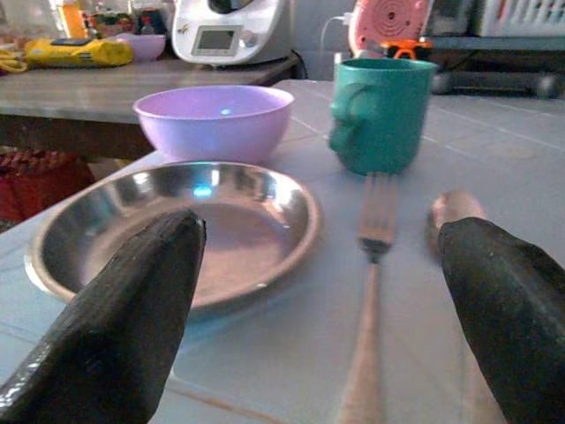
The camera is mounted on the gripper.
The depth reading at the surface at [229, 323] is 18.4 centimeters.
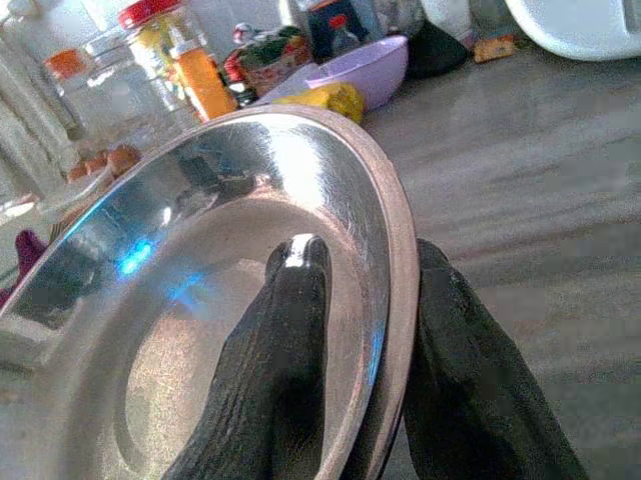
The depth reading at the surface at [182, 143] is 17.5 centimeters.
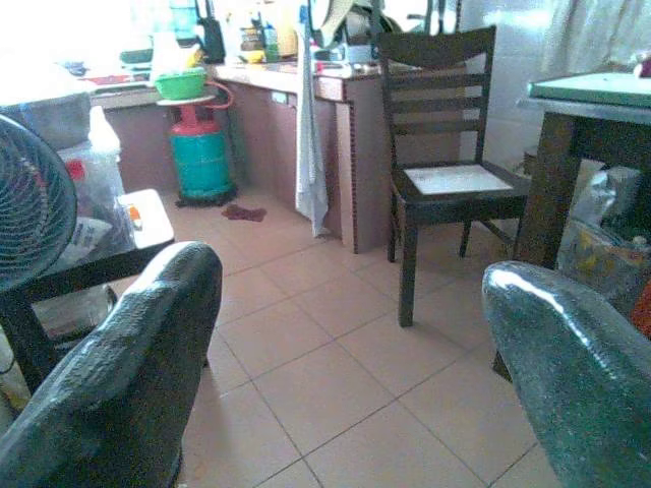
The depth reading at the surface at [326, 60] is 147.7 centimeters.
